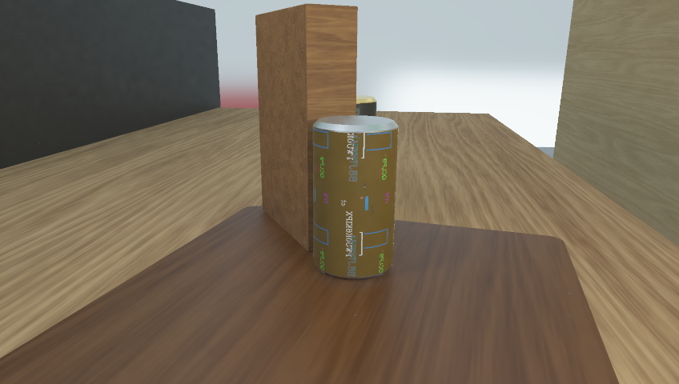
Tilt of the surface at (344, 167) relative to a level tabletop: 90°
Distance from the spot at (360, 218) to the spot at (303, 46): 147 mm
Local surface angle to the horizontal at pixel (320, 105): 90°
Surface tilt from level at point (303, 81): 90°
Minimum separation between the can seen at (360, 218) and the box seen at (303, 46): 8 mm
